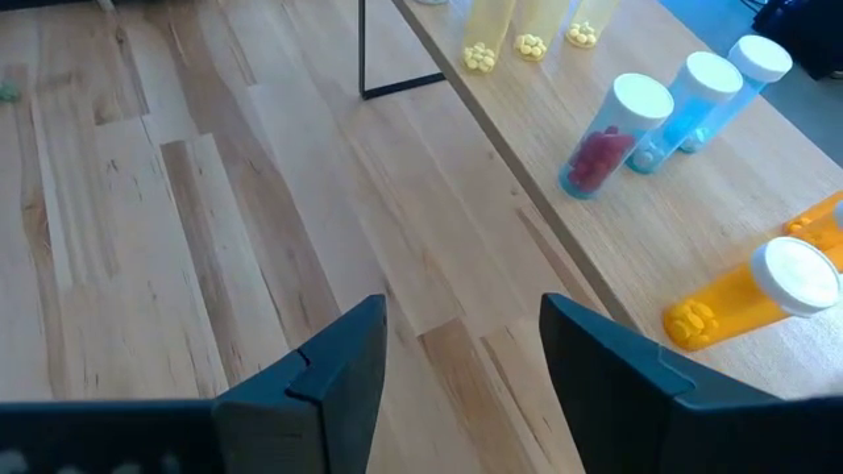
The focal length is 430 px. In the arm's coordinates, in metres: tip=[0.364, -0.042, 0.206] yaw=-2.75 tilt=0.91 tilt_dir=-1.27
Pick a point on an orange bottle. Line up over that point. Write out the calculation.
Orange bottle: at (783, 285)
Going straight down, the gripper lands at: (410, 425)
Offset right in the picture: about 0.105 m
Offset up in the picture: about 0.017 m
Picture right, in the arm's axes = (cos(yaw), sin(yaw)) = (cos(-2.75), sin(-2.75)) = (-0.924, -0.382)
Picture up, in the arm's axes = (-sin(yaw), cos(yaw)) = (0.382, -0.924)
Move = offset right * picture right + offset up * picture up = 0.105 * (-0.924, -0.382) + 0.017 * (0.382, -0.924) = (-0.091, -0.056) m
New position = tip + move = (0.364, -0.042) + (-0.091, -0.056) = (0.273, -0.098) m
Length of the move = sqrt((-0.091)^2 + (-0.056)^2) = 0.107 m
Already lined up (within 0.02 m)? 0.107 >= 0.02, so no
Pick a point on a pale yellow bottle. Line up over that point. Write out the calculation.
Pale yellow bottle: at (476, 50)
Going straight down, the gripper lands at: (410, 425)
Offset right in the picture: about 0.023 m
Offset up in the picture: about 0.189 m
Picture right, in the arm's axes = (cos(yaw), sin(yaw)) = (cos(-2.75), sin(-2.75)) = (-0.924, -0.382)
Picture up, in the arm's axes = (-sin(yaw), cos(yaw)) = (0.382, -0.924)
Move = offset right * picture right + offset up * picture up = 0.023 * (-0.924, -0.382) + 0.189 * (0.382, -0.924) = (0.051, -0.183) m
New position = tip + move = (0.364, -0.042) + (0.051, -0.183) = (0.415, -0.225) m
Length of the move = sqrt(0.051^2 + (-0.183)^2) = 0.190 m
Already lined up (within 0.02 m)? 0.190 >= 0.02, so no
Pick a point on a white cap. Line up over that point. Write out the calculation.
White cap: at (759, 58)
Going straight down, the gripper lands at: (410, 425)
Offset right in the picture: about 0.147 m
Offset up in the picture: about 0.135 m
Picture right, in the arm's axes = (cos(yaw), sin(yaw)) = (cos(-2.75), sin(-2.75)) = (-0.924, -0.382)
Picture up, in the arm's axes = (-sin(yaw), cos(yaw)) = (0.382, -0.924)
Move = offset right * picture right + offset up * picture up = 0.147 * (-0.924, -0.382) + 0.135 * (0.382, -0.924) = (-0.084, -0.181) m
New position = tip + move = (0.364, -0.042) + (-0.084, -0.181) = (0.280, -0.223) m
Length of the move = sqrt((-0.084)^2 + (-0.181)^2) = 0.200 m
Already lined up (within 0.02 m)? 0.200 >= 0.02, so no
